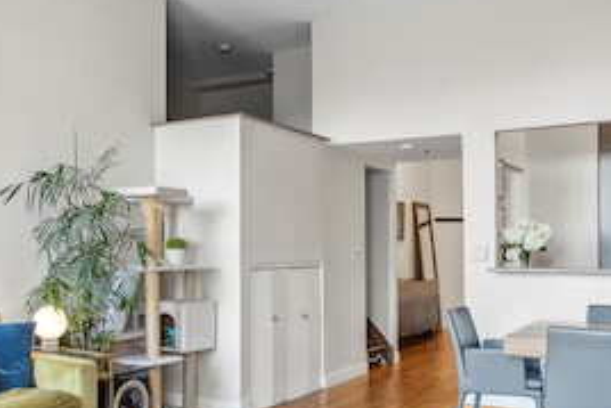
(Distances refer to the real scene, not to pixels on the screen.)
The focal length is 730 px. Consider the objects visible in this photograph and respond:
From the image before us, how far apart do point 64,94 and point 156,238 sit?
4.01ft

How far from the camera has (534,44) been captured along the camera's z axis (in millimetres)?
6187

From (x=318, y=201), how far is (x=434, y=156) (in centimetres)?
169

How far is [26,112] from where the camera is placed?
4.80 metres

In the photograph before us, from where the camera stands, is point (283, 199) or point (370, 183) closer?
point (283, 199)

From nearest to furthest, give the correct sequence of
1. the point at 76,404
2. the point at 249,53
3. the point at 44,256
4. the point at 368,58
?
the point at 76,404 → the point at 44,256 → the point at 368,58 → the point at 249,53

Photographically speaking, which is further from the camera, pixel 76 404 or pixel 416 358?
pixel 416 358

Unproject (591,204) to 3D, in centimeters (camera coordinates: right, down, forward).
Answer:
(255, 2, 711)

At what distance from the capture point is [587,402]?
364 centimetres

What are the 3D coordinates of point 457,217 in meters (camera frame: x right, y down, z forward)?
(2.38, 0.25, 12.34)

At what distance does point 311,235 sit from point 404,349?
10.9ft

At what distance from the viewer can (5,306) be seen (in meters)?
4.52

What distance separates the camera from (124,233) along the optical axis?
15.9ft

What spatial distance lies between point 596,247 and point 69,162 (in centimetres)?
477

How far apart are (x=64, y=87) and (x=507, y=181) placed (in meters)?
3.93

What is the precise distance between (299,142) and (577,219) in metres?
2.70

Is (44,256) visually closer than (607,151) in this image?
Yes

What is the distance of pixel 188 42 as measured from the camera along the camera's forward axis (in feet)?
25.0

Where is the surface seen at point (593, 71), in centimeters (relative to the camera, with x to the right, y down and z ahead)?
(214, -98, 601)

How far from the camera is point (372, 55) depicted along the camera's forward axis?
22.3ft

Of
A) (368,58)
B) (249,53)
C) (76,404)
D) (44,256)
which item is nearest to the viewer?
(76,404)

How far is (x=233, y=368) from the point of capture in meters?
5.47

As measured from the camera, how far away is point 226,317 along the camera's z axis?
5488 millimetres
